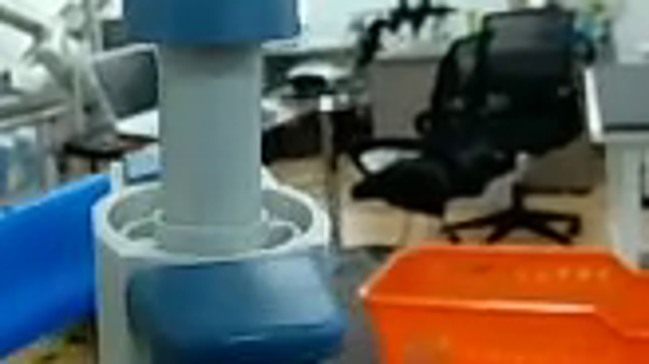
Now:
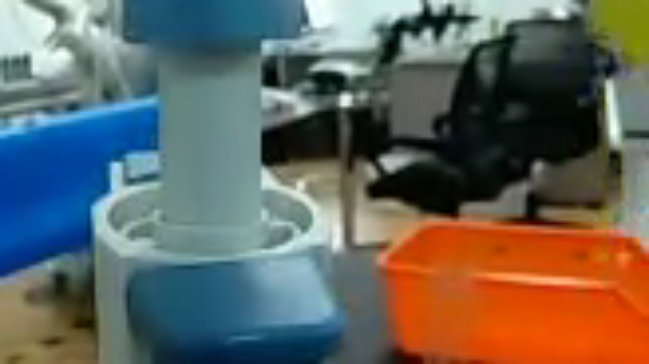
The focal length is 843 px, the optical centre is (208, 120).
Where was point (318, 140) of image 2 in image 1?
[302, 142]
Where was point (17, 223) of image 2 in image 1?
[11, 300]
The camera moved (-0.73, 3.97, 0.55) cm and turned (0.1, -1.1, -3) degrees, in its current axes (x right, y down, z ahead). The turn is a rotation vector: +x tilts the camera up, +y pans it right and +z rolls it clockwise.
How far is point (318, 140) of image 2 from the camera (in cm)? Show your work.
Match in image 1: (302, 142)
Lens distortion: small
Corrected for the turn = (302, 142) rotated by (-0.1, 1.1, 3) degrees = (317, 149)
Disparity in y = 149 − 140 = 9 px, too small to triangulate
Depth ≈ 537.0 cm
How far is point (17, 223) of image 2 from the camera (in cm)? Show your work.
Match in image 1: (11, 300)
Lens distortion: too large to triangulate
Depth ≈ 39.7 cm
